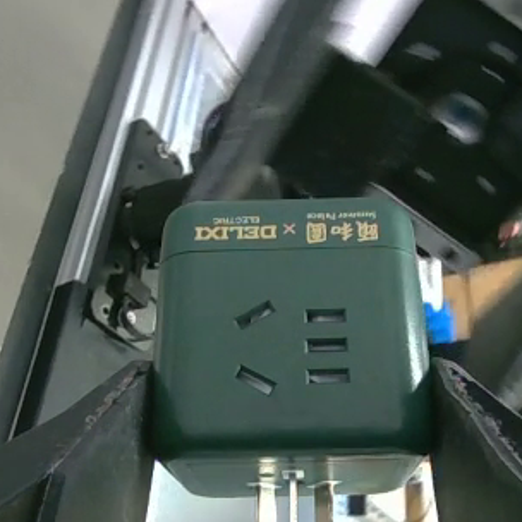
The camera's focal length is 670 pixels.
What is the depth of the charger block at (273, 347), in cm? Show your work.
Real size ≈ 5.4 cm
Edges: (155, 351), (426, 344)
Size in pixels = √((426 − 155)² + (351 − 344)²) = 271 px
Depth = focal length × real size ÷ size in pixels = 670 × 5.4 ÷ 271 = 13.4 cm
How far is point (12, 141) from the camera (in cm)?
44.7
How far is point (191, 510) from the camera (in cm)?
54.5
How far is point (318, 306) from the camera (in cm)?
13.5
